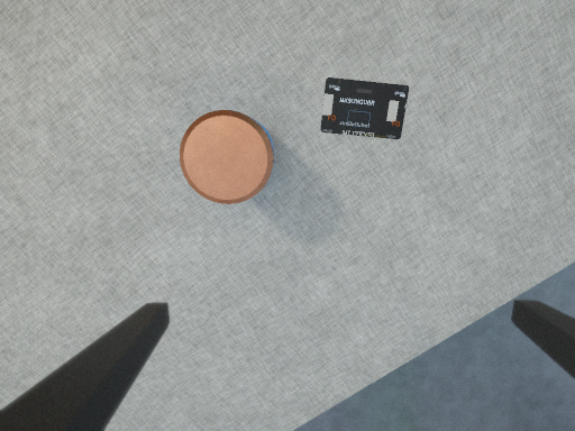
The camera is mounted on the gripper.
The real-world distance between the card at <364, 108> and the can at <226, 156> is approximately 180 millimeters.
The camera is separated from the card at <364, 108> by 343 millimeters.
The can at <226, 156> sits 231 millimeters from the camera.
In this image, the depth of the point at <173, 412> is roughly 428 millimeters.
The distance from the point at <496, 0> to the point at <173, 412> is 590 millimeters.
